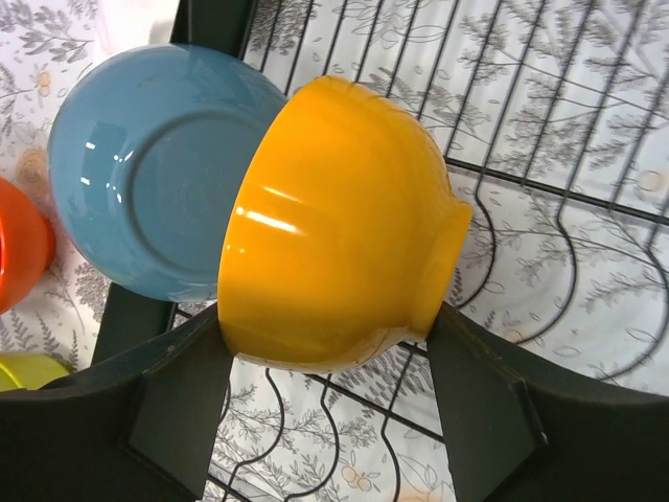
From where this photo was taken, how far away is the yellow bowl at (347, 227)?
About 4.4 in
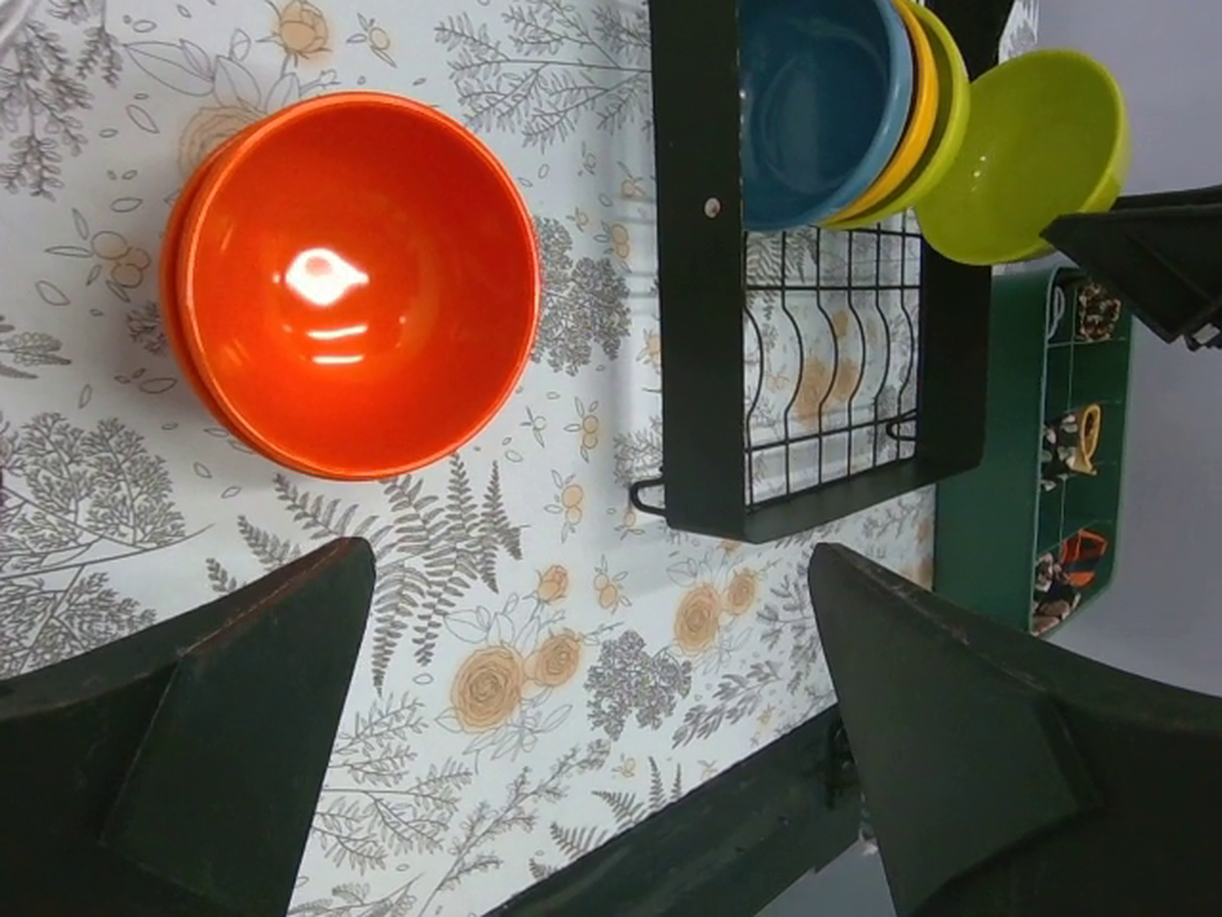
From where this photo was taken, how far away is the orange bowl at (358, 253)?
About 9.6 in
